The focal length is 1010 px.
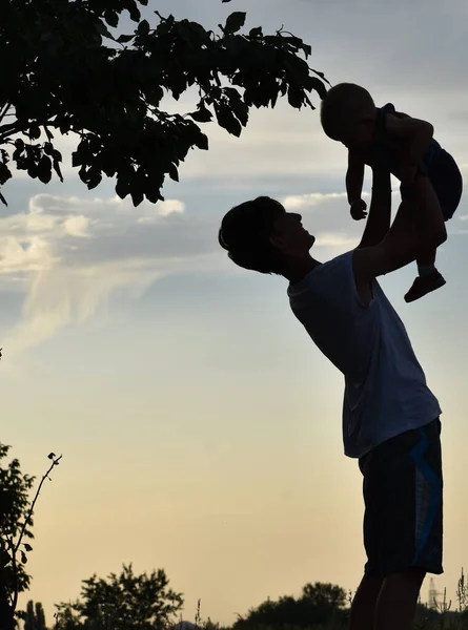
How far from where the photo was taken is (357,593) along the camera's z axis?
15.9ft

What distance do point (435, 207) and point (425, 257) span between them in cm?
43

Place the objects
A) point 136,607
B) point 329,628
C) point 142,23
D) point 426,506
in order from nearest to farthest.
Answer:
point 426,506
point 142,23
point 329,628
point 136,607

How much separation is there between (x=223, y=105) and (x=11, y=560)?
4.73m

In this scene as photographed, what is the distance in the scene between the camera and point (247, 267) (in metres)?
5.01

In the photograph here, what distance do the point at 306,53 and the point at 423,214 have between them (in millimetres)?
4019

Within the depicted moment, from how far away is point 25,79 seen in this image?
9734mm

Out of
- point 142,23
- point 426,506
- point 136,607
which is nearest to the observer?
point 426,506

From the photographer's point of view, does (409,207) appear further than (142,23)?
No

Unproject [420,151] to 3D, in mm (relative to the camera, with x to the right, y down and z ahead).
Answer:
(849, -746, 4621)

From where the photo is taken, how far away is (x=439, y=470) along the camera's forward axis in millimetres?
4508

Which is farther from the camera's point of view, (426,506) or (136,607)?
(136,607)

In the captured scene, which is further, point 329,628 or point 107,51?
point 329,628

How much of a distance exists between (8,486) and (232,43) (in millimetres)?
13177

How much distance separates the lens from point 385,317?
4.71 metres

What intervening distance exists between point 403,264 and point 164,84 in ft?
15.7

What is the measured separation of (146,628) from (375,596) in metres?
5.37

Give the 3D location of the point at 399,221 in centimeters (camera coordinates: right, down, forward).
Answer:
(76, -44, 469)

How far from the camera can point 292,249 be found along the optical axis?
15.8 ft

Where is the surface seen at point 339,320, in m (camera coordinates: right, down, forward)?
(0.48, 0.03, 4.64)

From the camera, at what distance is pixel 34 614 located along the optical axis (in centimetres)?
1063

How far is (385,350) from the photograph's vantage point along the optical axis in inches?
181

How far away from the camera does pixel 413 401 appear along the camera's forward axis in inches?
178
